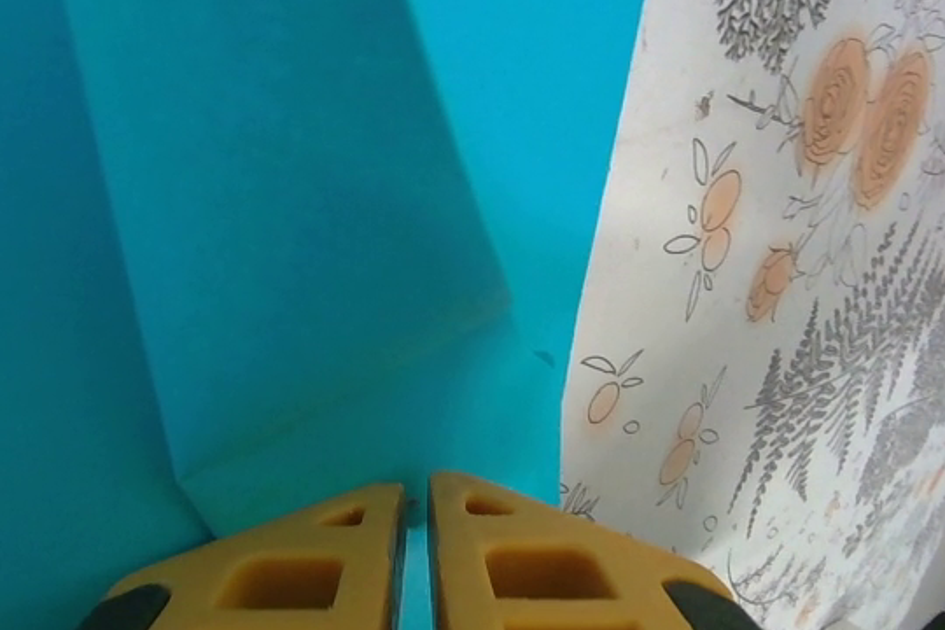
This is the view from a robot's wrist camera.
Query: alignment move for the cyan paper located at <251, 147>? Answer in a sentence.
Result: Centering the claw on the cyan paper located at <251, 147> means moving it 1.6 centimetres to the left and 5.3 centimetres up.
